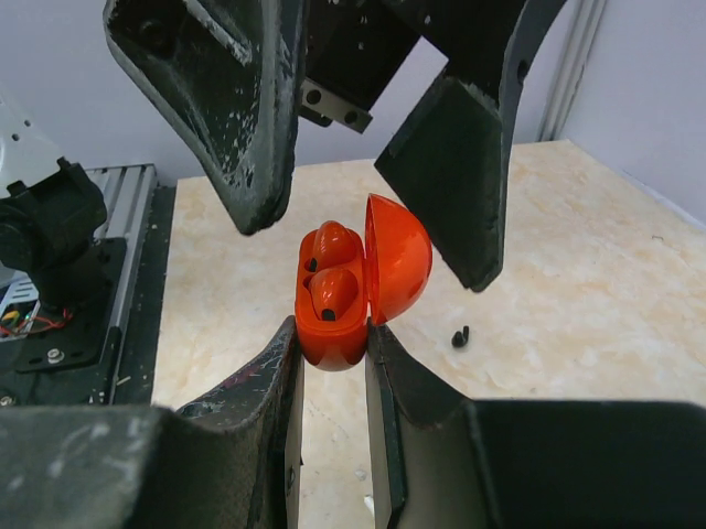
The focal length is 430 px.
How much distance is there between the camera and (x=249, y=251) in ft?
1.78

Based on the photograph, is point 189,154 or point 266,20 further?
point 189,154

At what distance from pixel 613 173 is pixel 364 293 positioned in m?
0.75

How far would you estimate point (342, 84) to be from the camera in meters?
0.17

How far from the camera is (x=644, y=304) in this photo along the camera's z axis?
1.569 feet

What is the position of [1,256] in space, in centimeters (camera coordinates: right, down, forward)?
(-31.0, -1.0, 37.7)

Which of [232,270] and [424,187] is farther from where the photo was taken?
[232,270]

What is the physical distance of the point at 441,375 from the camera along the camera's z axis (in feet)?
1.33

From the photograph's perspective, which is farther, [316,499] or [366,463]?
[366,463]

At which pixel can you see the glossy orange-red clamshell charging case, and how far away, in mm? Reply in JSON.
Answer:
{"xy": [331, 351], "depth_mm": 116}

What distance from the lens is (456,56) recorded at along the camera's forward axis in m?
0.16

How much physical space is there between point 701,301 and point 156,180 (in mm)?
773

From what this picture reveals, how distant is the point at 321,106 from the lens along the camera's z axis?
16.9 centimetres

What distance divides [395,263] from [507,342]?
36.5 centimetres

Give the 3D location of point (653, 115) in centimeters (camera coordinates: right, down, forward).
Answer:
(45.3, -23.1, 64.4)

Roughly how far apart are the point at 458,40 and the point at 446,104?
0.02 metres

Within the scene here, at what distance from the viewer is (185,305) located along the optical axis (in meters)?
0.47

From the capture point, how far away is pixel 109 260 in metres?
0.51
